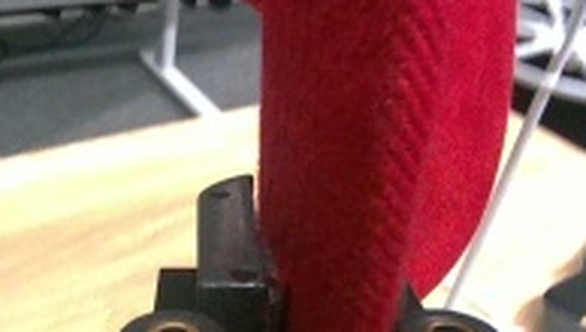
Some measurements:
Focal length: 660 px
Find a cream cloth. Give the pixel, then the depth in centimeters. not in this picture
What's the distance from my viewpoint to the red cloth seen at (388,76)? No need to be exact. 7 centimeters
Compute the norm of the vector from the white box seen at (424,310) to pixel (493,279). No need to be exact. not in this picture
